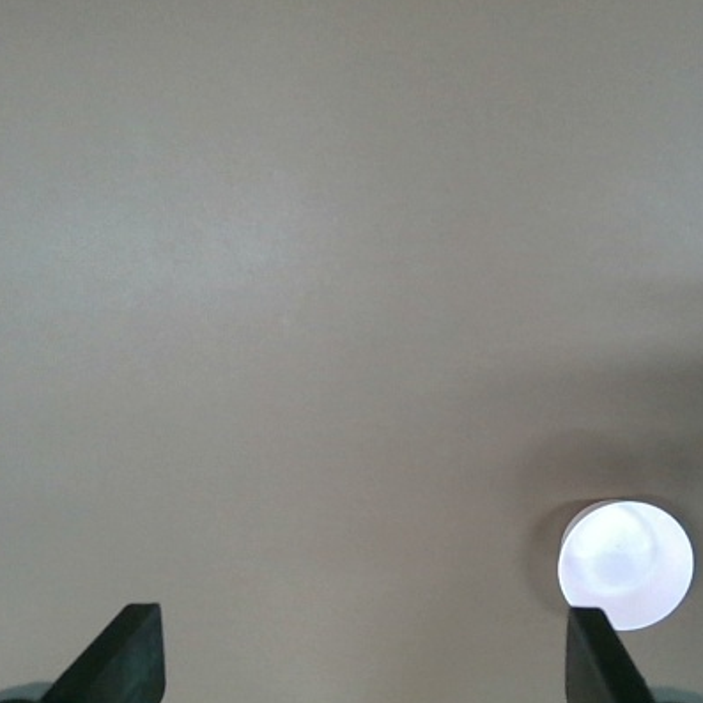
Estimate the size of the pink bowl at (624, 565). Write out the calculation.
Actual size ~ 12.3 cm
Edge pixels: (558, 566), (695, 566)
Size in the image = 695 - 558 = 137 px
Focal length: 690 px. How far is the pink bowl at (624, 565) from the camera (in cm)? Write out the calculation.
Distance from the camera = focal length * actual size / size in the image = 690 * 12.3 / 137 = 61.9 cm
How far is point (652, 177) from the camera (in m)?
0.596
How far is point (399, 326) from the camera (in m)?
0.616
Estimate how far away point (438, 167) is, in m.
0.597
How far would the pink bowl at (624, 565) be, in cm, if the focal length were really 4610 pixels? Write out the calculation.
Distance from the camera = focal length * actual size / size in the image = 4610 * 12.3 / 137 = 413.9 cm
